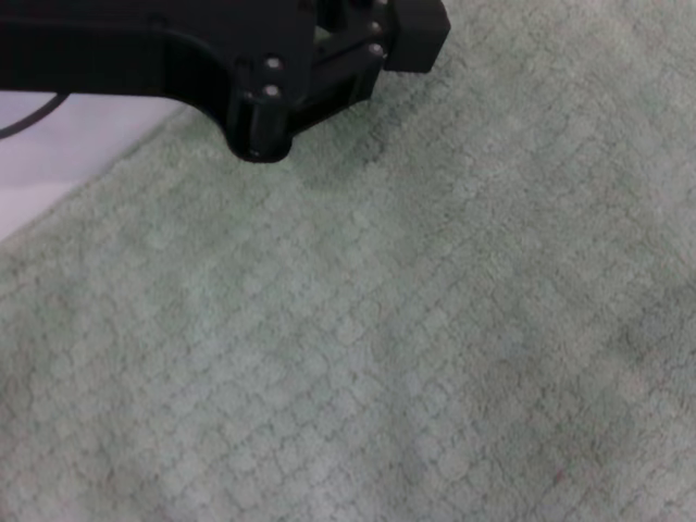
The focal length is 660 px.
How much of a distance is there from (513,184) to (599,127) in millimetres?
35

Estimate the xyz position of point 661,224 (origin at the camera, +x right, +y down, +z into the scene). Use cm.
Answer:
(9.9, -1.2, 21.4)

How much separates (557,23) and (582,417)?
0.137 meters

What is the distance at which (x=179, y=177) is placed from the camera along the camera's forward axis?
234 mm

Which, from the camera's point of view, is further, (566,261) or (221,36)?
(566,261)

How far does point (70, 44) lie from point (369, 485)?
0.148 meters

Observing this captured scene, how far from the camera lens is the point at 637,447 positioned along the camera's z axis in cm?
19.8

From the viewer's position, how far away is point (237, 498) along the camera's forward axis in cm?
20.4

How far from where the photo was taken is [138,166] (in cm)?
23.6

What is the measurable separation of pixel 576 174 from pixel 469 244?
4.3 cm

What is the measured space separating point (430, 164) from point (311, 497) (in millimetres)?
115

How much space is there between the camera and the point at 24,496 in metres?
0.208

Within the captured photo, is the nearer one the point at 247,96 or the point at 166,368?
the point at 247,96

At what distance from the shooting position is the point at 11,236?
0.233m

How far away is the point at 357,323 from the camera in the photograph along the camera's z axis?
0.703ft

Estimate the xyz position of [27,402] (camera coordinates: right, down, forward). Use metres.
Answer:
(-0.107, 0.046, 0.217)

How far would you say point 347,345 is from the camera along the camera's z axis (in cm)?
21.3

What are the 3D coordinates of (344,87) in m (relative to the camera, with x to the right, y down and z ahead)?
(-0.003, -0.053, 0.200)

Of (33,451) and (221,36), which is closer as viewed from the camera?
(221,36)

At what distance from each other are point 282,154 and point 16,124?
11.5 centimetres

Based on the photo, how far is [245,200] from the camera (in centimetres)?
23.0
